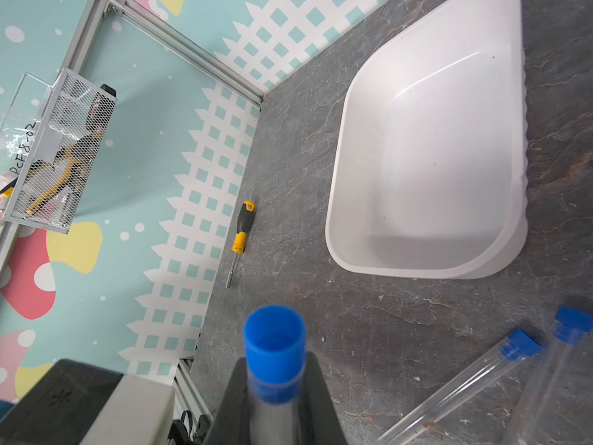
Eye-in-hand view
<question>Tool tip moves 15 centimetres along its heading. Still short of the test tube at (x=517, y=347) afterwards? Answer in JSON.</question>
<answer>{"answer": false}</answer>
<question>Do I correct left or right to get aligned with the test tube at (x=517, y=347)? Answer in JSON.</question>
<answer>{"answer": "right"}</answer>
